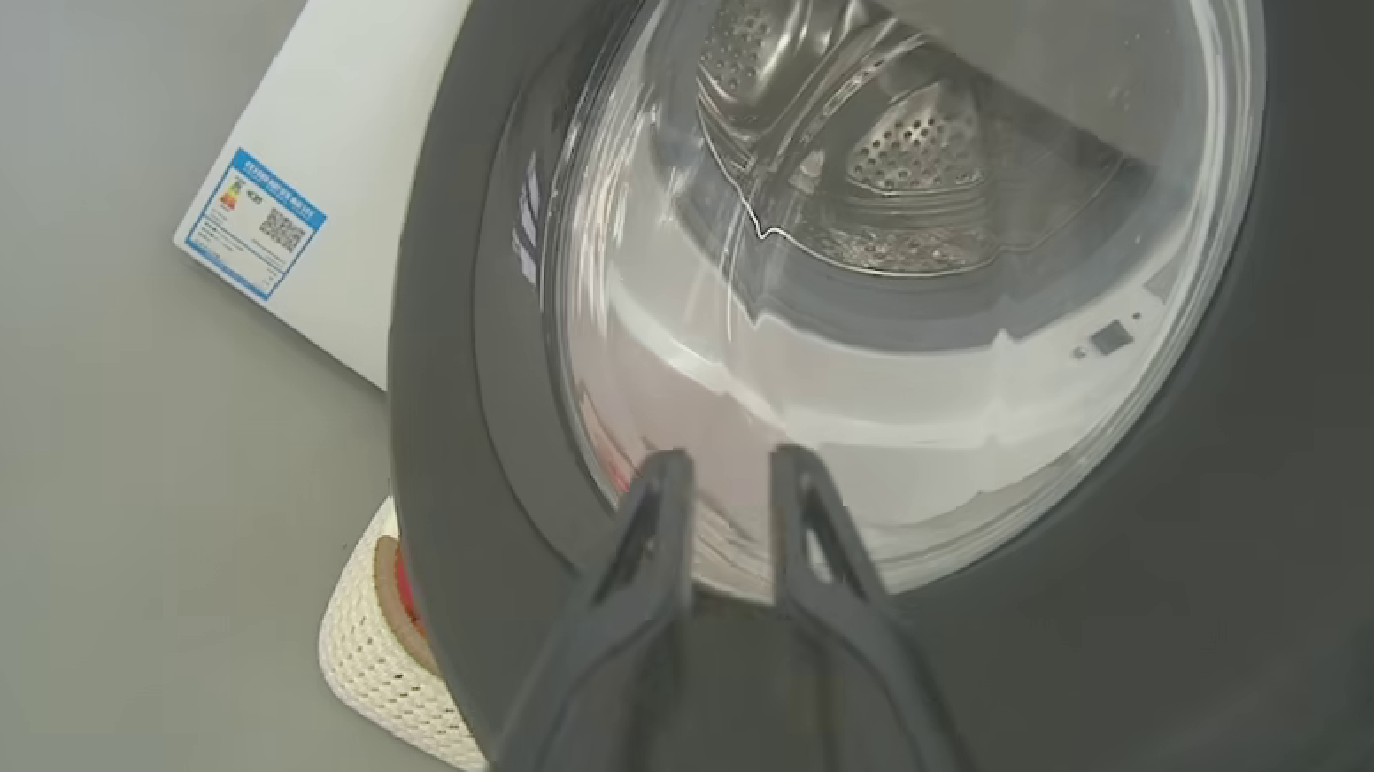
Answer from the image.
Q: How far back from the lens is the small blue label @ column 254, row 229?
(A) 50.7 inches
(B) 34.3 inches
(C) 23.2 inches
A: (C)
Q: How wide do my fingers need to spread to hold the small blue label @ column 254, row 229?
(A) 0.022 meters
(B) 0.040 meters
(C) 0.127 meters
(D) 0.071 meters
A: (D)
